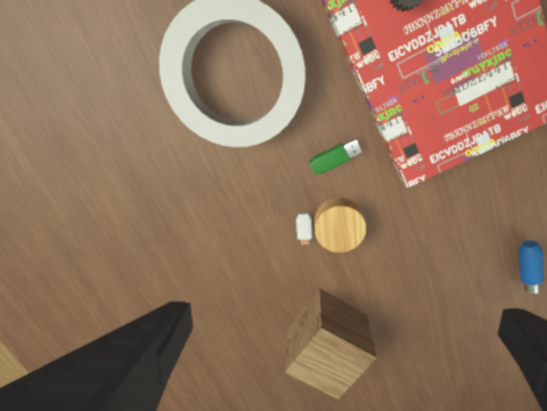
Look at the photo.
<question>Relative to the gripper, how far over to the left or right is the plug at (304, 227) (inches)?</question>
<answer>Probably 0.8 in left.</answer>
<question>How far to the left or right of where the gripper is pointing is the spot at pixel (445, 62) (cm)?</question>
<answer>Probably 8.4 cm right.</answer>
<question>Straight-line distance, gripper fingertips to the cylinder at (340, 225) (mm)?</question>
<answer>215 mm.</answer>
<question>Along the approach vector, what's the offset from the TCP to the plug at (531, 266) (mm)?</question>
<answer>Roughly 214 mm ahead of the tips.</answer>
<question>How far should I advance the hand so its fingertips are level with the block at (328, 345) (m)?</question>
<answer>About 0.170 m, forward only.</answer>
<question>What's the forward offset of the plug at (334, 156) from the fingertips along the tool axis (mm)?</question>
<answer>Around 216 mm forward.</answer>
